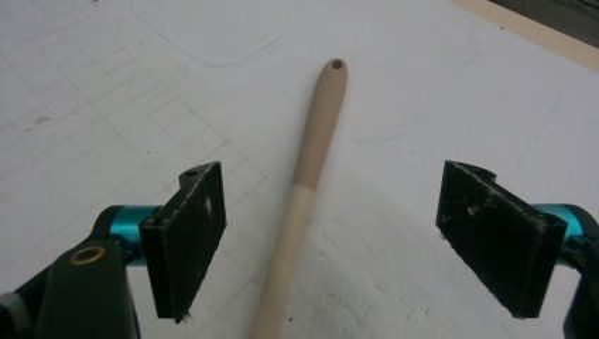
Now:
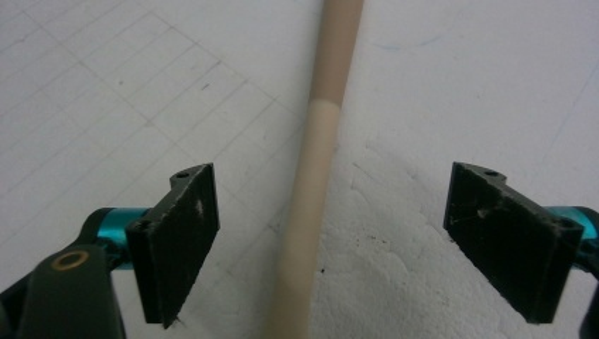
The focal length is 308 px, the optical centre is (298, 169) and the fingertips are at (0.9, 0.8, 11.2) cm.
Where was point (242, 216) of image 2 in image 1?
[231, 271]
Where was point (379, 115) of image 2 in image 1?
[346, 195]
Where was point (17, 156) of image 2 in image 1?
[61, 207]
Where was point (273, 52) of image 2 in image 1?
[268, 138]
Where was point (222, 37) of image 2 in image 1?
[230, 122]
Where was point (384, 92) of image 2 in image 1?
[352, 177]
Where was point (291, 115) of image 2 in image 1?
[278, 190]
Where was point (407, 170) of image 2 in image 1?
[364, 242]
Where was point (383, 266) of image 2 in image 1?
[338, 319]
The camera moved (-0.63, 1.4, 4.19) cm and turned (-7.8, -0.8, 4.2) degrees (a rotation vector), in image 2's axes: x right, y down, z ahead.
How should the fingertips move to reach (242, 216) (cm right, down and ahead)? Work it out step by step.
Same point in image 1: (231, 271)
Lens distortion: small, but the parallax is too slight for a reliable depth
Estimated depth ~ 12.7 cm
Right of the camera = (x - centre x) * depth / focal length = (242 - 298) * 12.7 / 308 = -2.3 cm
Down from the camera = (y - centre y) * depth / focal length = (216 - 169) * 12.7 / 308 = 1.9 cm
From the fingertips = (right, down, depth) - fingertips = (-2.3, 1.9, 12.7) - (0.9, 0.8, 11.2) = (-3.2, 1.1, 1.5) cm
Between the fingers? maybe
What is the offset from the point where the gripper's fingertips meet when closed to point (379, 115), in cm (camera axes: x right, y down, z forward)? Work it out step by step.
Same point in image 1: (346, 195)
Lens distortion: small
With the camera's turn undone = (346, 195) rotated by (7.8, 0.8, -4.2) degrees = (351, 149)
Parallax in y = 149 - 115 = 34 px
Pixels from centre = 149 - 169 = -20 px
Depth = (focal length * move down - pixels from centre * move ahead) / parallax = (308 * 1.4 - (-20) * 4.19) / 34 = (431.2 - (-83.8)) / 34 = 515 / 34 = 15.1 cm
Right of the camera = (x - centre x) * depth / focal length = (379 - 298) * 15.1 / 308 = 4.0 cm
Down from the camera = (y - centre y) * depth / focal length = (115 - 169) * 15.1 / 308 = -2.6 cm
From the fingertips = (right, down, depth) - fingertips = (4.0, -2.6, 15.1) - (0.9, 0.8, 11.2) = (3.1, -3.4, 3.9) cm
Between the fingers? no
